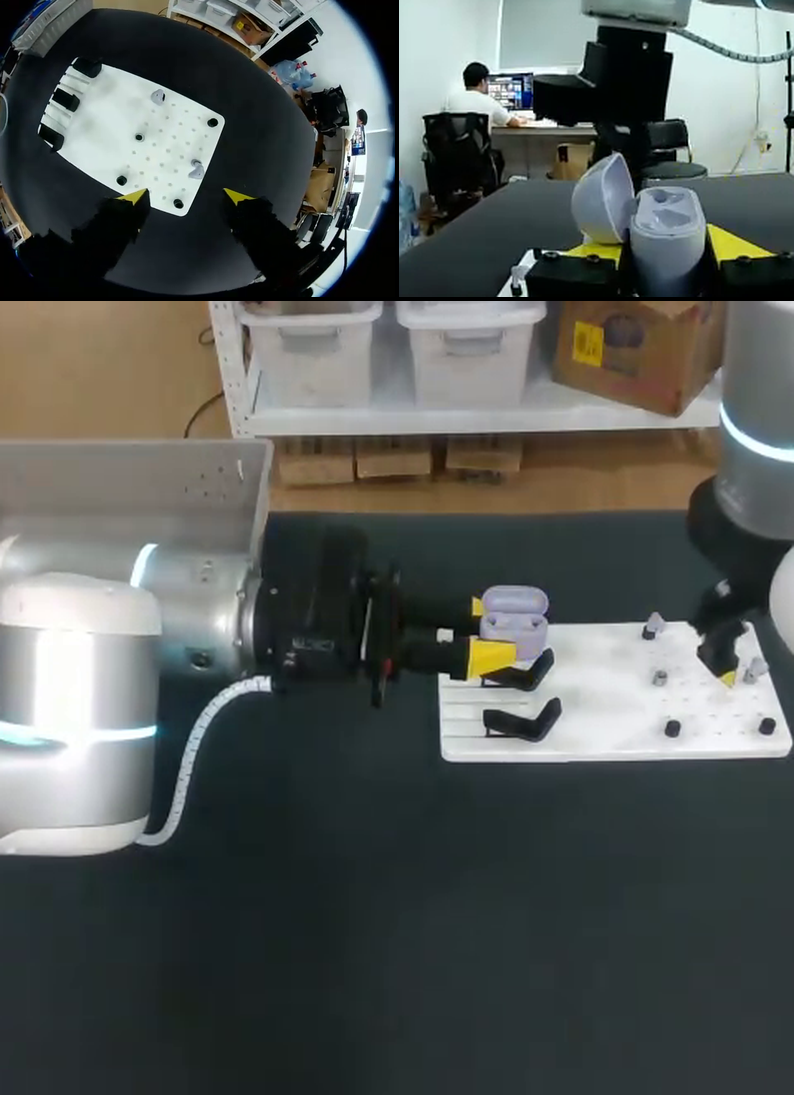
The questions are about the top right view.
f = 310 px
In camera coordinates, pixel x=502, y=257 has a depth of 38.5 cm.
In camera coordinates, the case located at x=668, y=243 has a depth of 9.4 cm.
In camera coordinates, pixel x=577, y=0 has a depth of 282.5 cm.
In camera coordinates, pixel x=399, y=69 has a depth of 201.1 cm.
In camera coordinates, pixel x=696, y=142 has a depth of 287.2 cm.
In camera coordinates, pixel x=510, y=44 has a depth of 300.8 cm.
